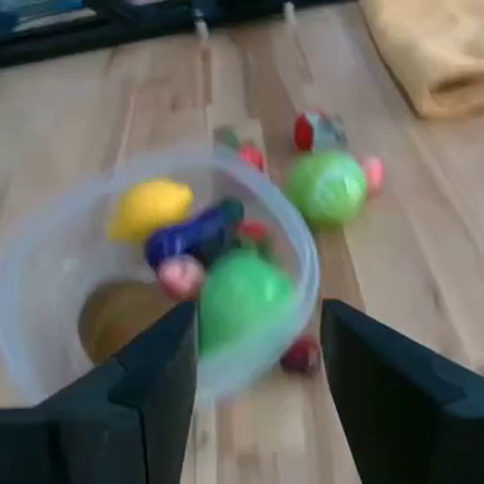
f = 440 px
Q: A point one quarter of the way from the small round red toy tomato near [180, 269] toward the bright green ball near [327, 183] lies on which side of the small round red toy tomato near [180, 269], left or right?
A: right
Q: Which half, bottom or top, does the bright green ball near [327, 183] occupy after the frame is given a three-quarter turn anticlockwise?
A: bottom
Q: Which half, bottom or top, does the yellow lemon near [153, 207] occupy after the frame is given a three-quarter turn anticlockwise?
A: top
Q: If a curtain were drawn across the photo starting from the left edge, would the yellow lemon near [153, 207] be hidden before the centre is?
A: yes
